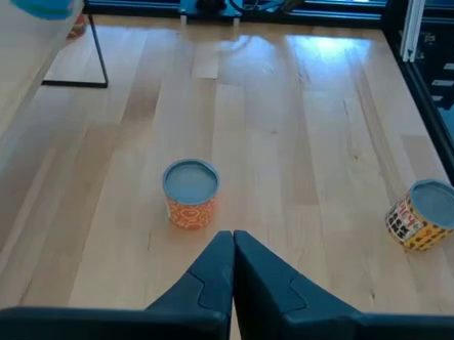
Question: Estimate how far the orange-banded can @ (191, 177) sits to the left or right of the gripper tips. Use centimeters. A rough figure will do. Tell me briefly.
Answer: About 2 centimetres to the left.

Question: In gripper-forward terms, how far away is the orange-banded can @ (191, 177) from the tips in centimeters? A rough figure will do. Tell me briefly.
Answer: Roughly 27 centimetres ahead of the tips.

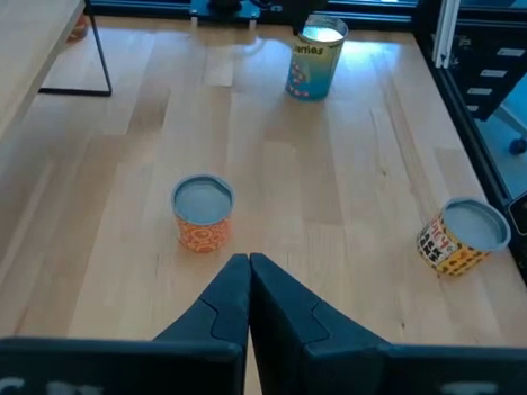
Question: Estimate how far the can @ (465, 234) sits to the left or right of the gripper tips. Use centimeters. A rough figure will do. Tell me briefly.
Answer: About 24 centimetres to the right.

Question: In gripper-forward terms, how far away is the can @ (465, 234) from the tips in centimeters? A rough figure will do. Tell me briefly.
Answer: Roughly 24 centimetres ahead of the tips.

